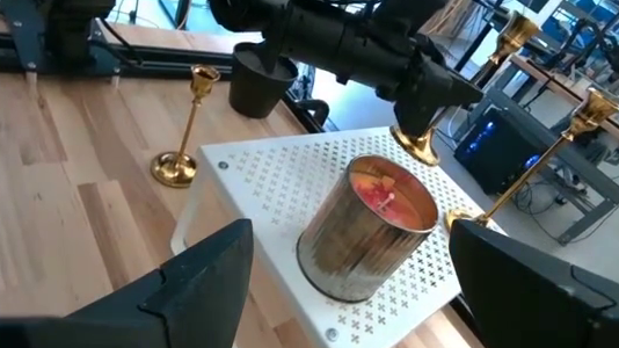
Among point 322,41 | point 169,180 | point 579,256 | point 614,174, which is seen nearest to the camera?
point 322,41

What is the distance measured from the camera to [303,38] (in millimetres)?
317

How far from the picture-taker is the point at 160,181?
0.502 meters

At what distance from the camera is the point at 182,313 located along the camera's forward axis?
2.54 inches

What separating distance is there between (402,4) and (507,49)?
0.383ft

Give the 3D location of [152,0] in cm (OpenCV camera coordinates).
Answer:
(-116.0, -128.3, 278.4)

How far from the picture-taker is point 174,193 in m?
0.501

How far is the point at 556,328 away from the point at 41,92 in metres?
0.639

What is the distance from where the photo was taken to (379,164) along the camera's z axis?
0.972ft

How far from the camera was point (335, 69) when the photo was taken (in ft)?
1.100

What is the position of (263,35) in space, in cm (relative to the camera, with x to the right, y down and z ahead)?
(-4.1, -12.4, 33.4)

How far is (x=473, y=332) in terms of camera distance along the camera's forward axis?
1.765 feet

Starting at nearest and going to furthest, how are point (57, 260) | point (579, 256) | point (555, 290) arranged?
point (555, 290) < point (57, 260) < point (579, 256)

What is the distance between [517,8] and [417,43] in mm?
3541

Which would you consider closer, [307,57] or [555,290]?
[555,290]

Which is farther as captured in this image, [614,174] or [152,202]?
[614,174]

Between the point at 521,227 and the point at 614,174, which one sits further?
the point at 614,174

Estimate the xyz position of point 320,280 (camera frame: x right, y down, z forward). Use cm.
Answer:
(0.9, 8.0, 28.4)

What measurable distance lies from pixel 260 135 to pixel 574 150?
2.998m

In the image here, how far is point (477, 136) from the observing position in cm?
292.2

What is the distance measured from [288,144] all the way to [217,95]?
348 mm

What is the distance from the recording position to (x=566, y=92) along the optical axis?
261.0 centimetres

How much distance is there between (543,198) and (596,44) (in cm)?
132.2
